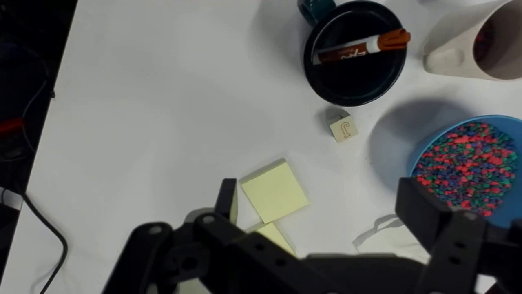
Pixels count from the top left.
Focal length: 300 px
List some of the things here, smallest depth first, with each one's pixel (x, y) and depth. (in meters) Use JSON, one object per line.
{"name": "white cup", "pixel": [448, 47], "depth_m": 0.300}
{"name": "dark green mug", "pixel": [361, 80], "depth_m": 0.337}
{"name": "small wooden cube", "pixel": [342, 126], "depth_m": 0.390}
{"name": "colorful small pebble", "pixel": [471, 167], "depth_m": 0.399}
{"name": "yellow sticky note pad", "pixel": [275, 193], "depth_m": 0.445}

